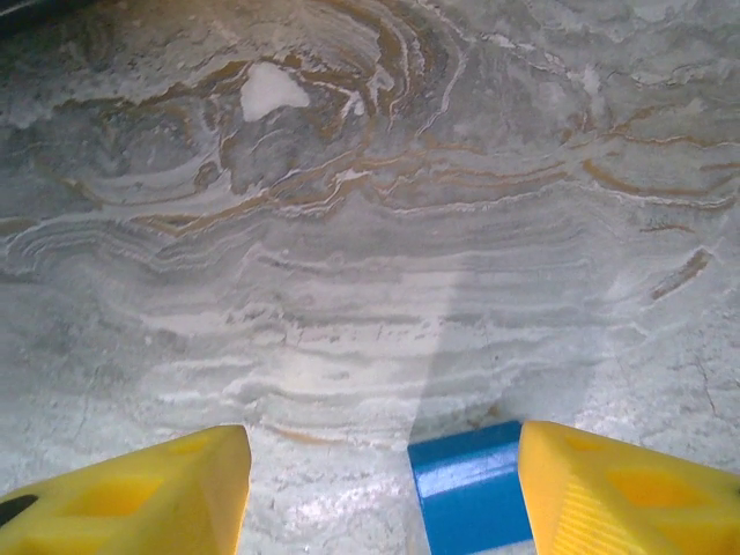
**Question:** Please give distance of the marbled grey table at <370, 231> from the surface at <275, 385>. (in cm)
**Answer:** ~6cm

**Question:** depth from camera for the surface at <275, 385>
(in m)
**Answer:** I'd say 0.15m.

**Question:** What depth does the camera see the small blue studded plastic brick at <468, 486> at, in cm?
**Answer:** 14cm or so.

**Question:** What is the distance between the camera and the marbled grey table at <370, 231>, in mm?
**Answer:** Close to 148mm.

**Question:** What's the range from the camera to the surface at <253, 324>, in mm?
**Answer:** It's about 148mm away.

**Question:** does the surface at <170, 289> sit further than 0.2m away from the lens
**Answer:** No.

